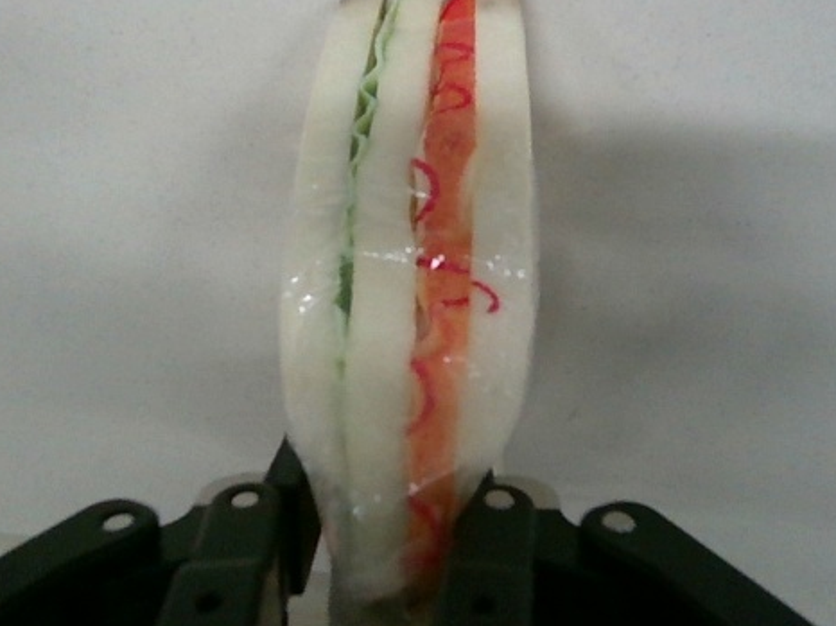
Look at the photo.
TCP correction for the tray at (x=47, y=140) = left: 10 cm; up: 7 cm
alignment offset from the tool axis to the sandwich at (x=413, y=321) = right: 1 cm; up: 4 cm
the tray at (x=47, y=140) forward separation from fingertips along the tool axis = 5 cm
